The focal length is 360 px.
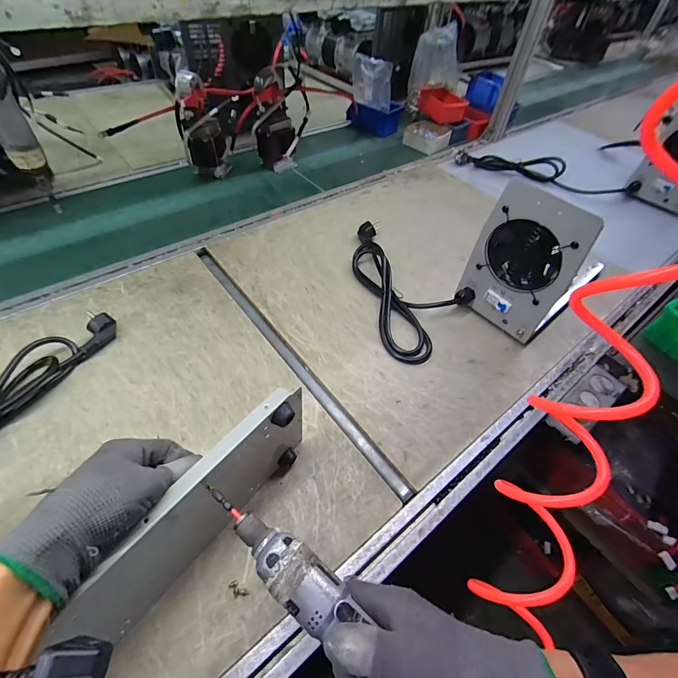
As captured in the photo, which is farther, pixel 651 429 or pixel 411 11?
pixel 411 11

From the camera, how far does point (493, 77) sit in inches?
47.07

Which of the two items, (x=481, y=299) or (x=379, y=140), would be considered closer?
(x=481, y=299)

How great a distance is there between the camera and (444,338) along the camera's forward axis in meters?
0.619

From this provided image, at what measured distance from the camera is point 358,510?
43.6cm

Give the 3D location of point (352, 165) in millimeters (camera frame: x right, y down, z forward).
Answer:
(38, -491, 1012)

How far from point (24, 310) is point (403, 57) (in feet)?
4.510

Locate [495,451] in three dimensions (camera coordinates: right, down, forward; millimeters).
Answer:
(219, 158, 503)

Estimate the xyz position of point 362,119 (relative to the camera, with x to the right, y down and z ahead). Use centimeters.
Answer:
(7.0, -67.2, 109.8)

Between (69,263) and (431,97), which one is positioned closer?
(69,263)

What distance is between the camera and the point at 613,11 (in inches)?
68.20

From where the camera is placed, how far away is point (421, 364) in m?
0.577

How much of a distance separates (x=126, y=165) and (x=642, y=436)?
56.98 inches

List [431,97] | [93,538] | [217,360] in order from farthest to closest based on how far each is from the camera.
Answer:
[431,97] → [217,360] → [93,538]

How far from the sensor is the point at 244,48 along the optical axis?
97.2 cm

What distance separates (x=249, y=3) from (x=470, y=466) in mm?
763

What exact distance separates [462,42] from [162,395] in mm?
1963

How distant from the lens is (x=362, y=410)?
1.704 feet

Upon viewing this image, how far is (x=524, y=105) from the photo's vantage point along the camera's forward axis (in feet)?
4.409

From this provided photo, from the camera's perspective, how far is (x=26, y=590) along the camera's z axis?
8.53 inches

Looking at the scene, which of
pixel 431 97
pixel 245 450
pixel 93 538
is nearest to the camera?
pixel 93 538

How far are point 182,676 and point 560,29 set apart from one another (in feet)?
9.850

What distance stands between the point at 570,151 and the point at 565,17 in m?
1.438
